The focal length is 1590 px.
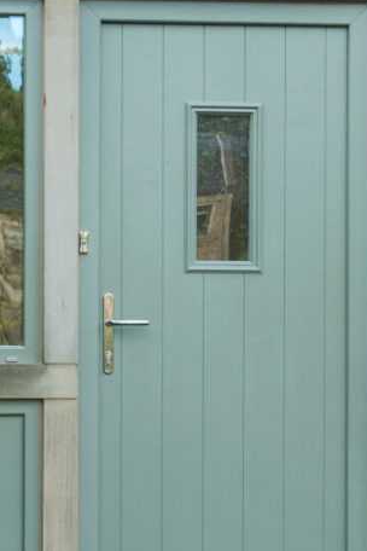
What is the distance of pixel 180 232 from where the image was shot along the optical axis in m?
5.81

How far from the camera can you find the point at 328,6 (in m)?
5.92

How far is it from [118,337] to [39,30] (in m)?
1.13

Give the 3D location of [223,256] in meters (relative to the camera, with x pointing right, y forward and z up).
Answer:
(0.15, 5.85, 0.07)

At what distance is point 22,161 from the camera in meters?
5.74

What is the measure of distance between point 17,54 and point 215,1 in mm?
744

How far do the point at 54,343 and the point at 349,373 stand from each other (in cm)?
109

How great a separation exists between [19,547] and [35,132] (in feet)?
4.88

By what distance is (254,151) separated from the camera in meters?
5.87

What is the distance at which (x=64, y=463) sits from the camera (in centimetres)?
565

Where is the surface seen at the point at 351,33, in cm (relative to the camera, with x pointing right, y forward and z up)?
(61, 591, 88)

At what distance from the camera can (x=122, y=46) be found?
19.1 feet

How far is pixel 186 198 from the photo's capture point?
5823 mm

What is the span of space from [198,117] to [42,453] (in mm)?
1350

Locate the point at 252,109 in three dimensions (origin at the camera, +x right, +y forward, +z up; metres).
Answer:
(0.25, 5.88, 0.60)

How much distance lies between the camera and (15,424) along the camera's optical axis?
568 cm

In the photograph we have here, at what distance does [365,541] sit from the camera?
19.1 feet
